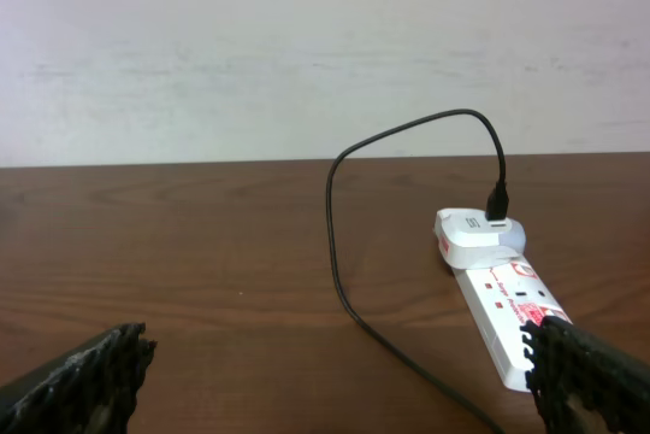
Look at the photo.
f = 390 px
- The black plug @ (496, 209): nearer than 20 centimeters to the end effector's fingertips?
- No
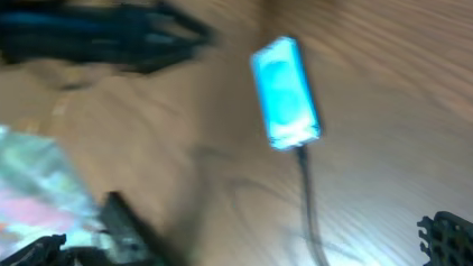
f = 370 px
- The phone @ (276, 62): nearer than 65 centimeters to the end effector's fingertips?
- Yes
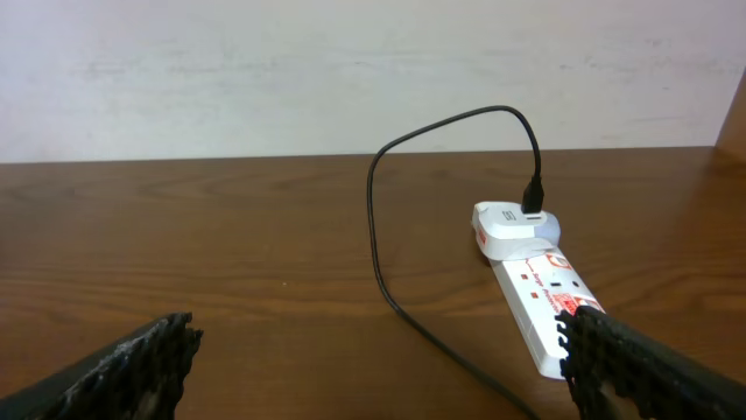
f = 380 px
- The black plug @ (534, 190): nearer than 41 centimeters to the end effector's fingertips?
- Yes
